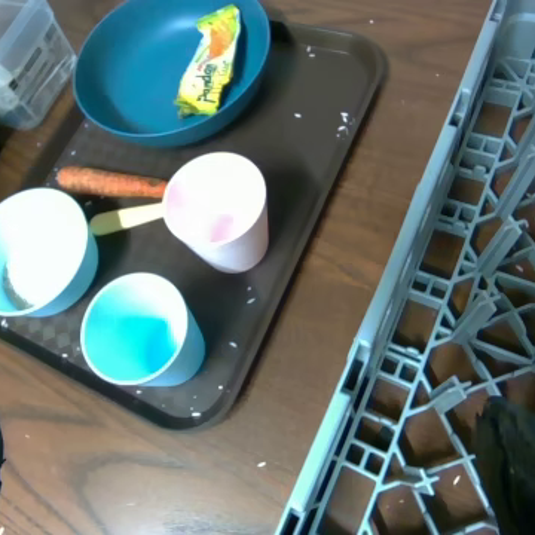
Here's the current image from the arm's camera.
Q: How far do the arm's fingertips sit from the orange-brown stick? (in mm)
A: 409
